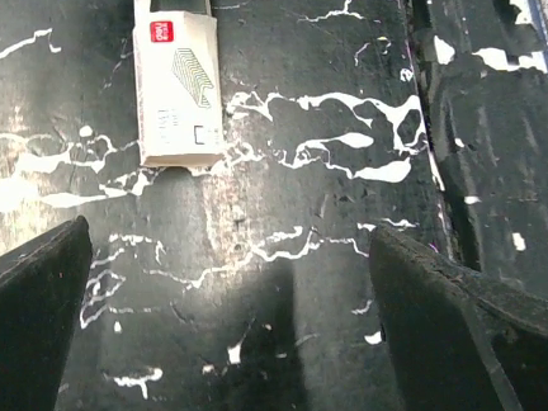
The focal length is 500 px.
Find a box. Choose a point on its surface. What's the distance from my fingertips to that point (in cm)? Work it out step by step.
Where the fingertips would meet: pixel (226, 237), depth ≈ 14.9 cm
Box: pixel (175, 26), depth ≈ 18.1 cm
Ahead = object depth - fingertip depth = 18.1 - 14.9 = 3.2 cm
Right of the fingertips ≈ -1.9 cm
Down from the fingertips ≈ -7.3 cm
Total distance = √(ahead² + right² + down²) = √(3.2² + (-1.9)² + (-7.3)²) = 8.2 cm
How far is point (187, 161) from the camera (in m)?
0.186
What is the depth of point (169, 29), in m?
0.181
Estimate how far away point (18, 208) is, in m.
0.174
